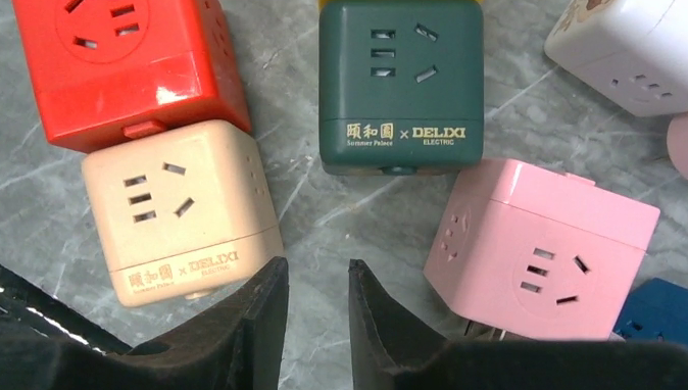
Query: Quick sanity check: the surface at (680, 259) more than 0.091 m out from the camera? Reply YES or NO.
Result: YES
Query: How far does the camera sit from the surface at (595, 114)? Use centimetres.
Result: 21.2 cm
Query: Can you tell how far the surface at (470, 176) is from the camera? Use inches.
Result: 7.4 in
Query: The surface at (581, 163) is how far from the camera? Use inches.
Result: 8.4 in
